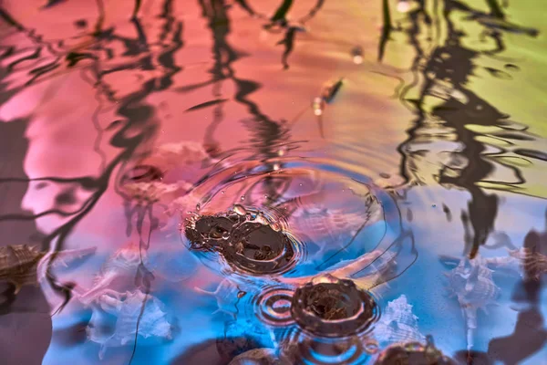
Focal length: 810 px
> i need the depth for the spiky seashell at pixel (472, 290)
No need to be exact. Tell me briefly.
I'd say 26 inches.
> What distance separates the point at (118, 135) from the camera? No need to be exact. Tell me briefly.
Somewhere near 31 inches.
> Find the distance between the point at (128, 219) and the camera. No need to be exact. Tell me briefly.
Roughly 28 inches.
